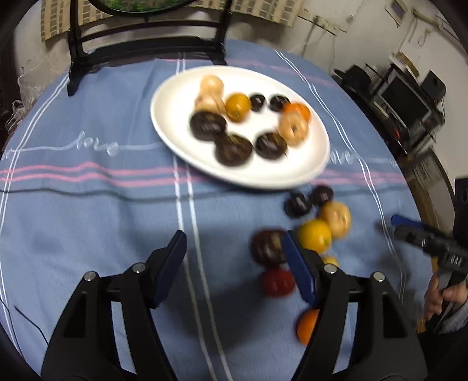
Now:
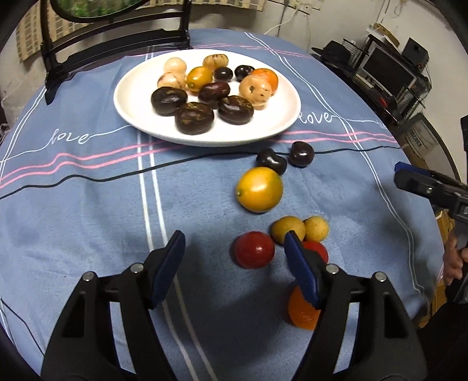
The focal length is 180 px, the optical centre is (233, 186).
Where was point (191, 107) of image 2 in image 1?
[232, 141]
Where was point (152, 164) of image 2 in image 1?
[190, 193]
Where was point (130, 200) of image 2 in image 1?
[167, 227]
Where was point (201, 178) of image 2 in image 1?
[237, 213]
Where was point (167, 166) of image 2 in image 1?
[205, 198]
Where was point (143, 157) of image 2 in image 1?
[180, 184]
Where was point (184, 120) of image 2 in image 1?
[227, 155]
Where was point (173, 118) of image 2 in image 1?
[211, 145]
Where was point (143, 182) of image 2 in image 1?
[180, 211]
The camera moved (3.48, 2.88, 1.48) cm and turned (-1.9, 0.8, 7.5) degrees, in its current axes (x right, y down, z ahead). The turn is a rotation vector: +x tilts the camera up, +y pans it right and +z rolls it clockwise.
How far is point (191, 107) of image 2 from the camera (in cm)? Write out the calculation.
Same point in image 1: (232, 141)
Lens distortion: too large to triangulate
Depth ≈ 17.5 cm
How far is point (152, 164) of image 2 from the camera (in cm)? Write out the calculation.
Same point in image 1: (190, 193)
Lens distortion: too large to triangulate
Depth ≈ 16.6 cm
